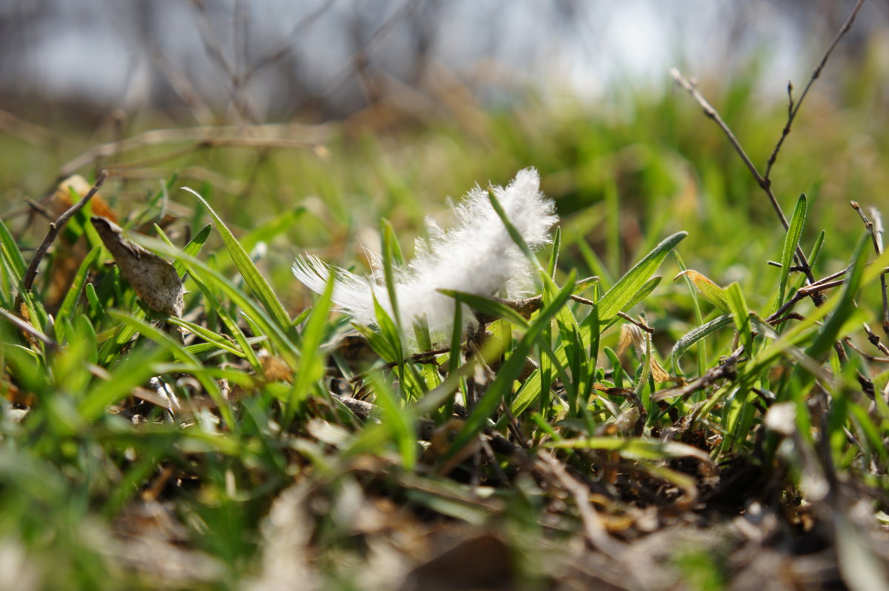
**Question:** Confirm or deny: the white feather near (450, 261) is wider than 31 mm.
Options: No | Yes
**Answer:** No

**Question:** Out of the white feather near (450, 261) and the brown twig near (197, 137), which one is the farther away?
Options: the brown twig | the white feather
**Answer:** the brown twig

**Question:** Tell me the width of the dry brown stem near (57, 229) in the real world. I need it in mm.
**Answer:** 2 mm

